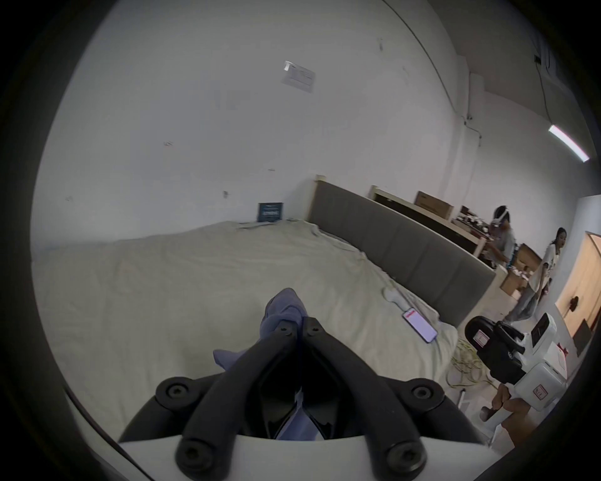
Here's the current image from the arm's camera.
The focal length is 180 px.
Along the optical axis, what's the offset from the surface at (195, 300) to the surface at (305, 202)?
33.1 inches
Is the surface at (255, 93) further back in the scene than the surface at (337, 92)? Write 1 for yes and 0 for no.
0
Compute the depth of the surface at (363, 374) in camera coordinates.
2.1 inches
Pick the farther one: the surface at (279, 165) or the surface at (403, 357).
the surface at (279, 165)
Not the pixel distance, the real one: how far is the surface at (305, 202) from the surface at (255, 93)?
32.7 inches
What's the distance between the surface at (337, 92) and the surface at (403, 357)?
60.3 inches
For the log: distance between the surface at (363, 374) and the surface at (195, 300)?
22.4 inches
